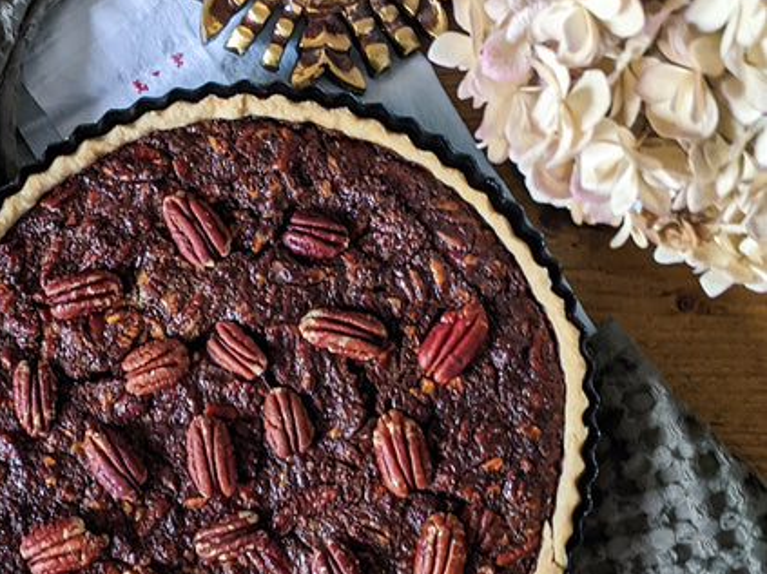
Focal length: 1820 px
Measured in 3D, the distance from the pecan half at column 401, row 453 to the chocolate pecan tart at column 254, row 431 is 5.3 cm.
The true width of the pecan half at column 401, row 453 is 1.8 cm.
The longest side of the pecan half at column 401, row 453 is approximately 2.9 cm.
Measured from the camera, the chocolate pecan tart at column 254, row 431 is 65.2 cm away.
